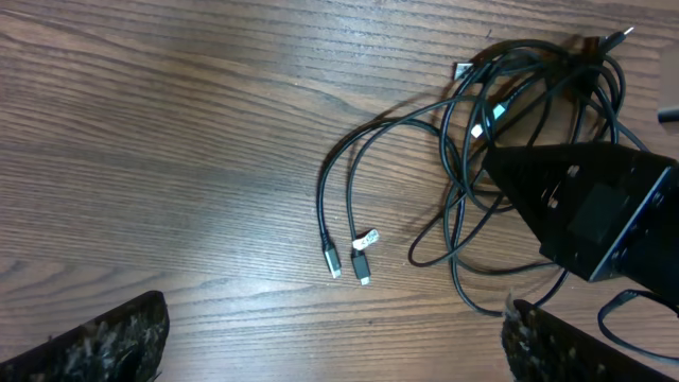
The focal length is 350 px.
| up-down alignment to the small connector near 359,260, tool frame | down: 4in |
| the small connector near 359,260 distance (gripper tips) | 8in |
